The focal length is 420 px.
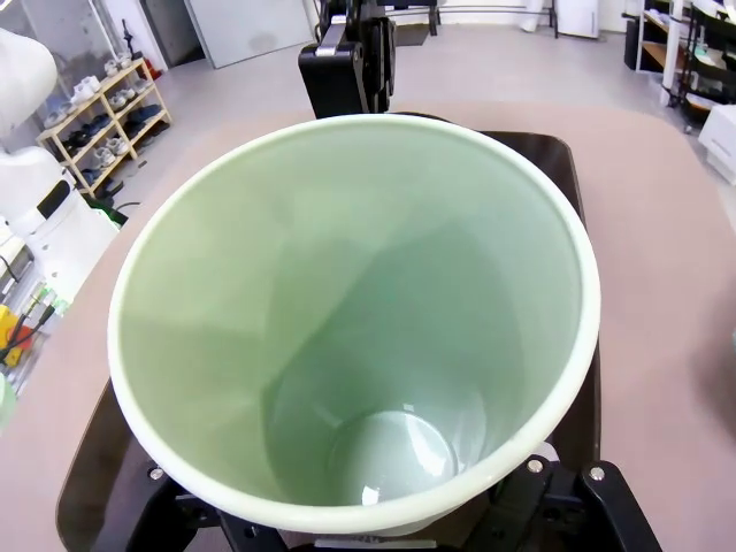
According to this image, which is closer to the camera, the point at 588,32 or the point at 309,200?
the point at 309,200

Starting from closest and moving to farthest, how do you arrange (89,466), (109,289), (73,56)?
(89,466)
(109,289)
(73,56)

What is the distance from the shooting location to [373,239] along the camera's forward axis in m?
0.13

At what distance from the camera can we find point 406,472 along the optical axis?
0.542ft

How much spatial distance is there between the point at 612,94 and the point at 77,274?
2.60 m

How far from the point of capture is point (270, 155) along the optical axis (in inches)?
4.39

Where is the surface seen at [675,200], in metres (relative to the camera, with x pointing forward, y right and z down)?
(0.272, 0.246, -0.069)

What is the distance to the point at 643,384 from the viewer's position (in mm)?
192

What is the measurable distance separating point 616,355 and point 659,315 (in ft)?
0.15

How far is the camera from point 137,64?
94.00 inches

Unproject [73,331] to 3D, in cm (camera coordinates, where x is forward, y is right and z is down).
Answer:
(31.4, -27.7, 4.2)

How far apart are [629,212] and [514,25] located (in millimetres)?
3565

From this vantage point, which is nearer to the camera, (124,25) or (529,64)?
(529,64)

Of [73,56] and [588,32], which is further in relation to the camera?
[588,32]

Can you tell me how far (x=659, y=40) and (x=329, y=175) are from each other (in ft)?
9.99

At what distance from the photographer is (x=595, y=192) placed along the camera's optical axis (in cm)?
29.2

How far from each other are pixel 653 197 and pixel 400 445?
278 millimetres

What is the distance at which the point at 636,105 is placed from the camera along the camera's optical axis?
1.88m

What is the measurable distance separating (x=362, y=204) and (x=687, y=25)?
2.49 meters

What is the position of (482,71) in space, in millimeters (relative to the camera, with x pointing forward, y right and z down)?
(2358, 693, -1361)

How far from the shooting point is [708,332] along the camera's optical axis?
199 mm

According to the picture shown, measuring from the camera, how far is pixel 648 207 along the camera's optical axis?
0.27 meters

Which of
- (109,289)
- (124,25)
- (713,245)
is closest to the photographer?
(713,245)
